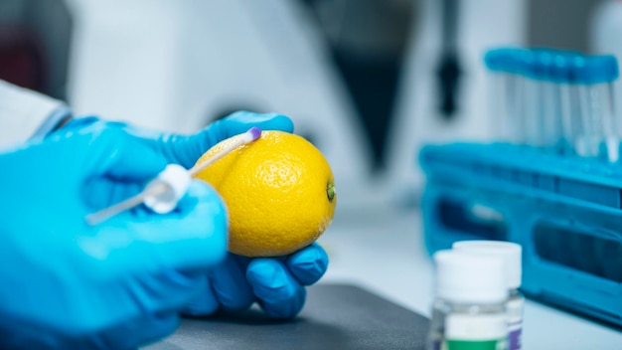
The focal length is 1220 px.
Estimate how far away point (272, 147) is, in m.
0.61
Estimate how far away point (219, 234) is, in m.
0.51
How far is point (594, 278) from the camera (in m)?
0.68
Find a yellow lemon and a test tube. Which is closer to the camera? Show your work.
Yellow lemon: pixel (272, 193), depth ≈ 59.7 cm
Test tube: pixel (596, 106), depth ≈ 75.8 cm
Comparison: 59.7 < 75.8
Answer: yellow lemon
